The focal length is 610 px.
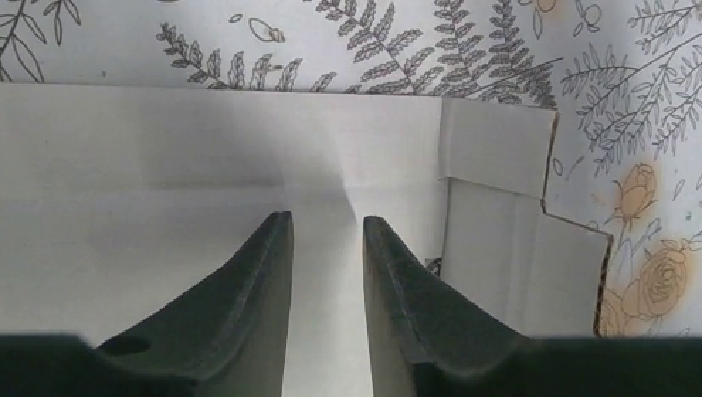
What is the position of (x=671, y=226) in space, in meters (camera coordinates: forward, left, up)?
(0.225, -0.117, -0.010)

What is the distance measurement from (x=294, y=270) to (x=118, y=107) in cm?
6.1

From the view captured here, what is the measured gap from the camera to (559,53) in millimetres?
185

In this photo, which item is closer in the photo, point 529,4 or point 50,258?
point 50,258

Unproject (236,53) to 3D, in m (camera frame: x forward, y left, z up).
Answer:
(0.142, 0.027, 0.034)

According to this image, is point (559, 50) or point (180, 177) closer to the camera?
point (180, 177)

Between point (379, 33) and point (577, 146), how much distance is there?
3.18 inches

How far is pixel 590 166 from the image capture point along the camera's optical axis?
20.1 cm

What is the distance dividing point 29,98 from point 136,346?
2.98 inches

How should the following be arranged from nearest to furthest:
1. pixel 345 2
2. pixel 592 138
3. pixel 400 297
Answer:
1. pixel 400 297
2. pixel 345 2
3. pixel 592 138

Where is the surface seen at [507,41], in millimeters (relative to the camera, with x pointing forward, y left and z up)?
(175, -45, 46)

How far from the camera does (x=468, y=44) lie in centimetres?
17.0

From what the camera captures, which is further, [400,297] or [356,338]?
[356,338]

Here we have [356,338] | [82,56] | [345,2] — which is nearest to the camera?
[82,56]

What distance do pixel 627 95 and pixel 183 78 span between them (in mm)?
145

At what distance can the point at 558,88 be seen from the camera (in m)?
0.19

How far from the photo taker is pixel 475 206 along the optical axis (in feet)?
0.56

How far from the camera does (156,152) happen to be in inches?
5.43

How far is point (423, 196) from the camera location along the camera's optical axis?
174 millimetres

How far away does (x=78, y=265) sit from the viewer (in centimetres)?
13.6

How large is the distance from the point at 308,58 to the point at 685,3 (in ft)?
0.46

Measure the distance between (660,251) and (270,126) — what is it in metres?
0.16

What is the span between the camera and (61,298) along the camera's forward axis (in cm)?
13.7
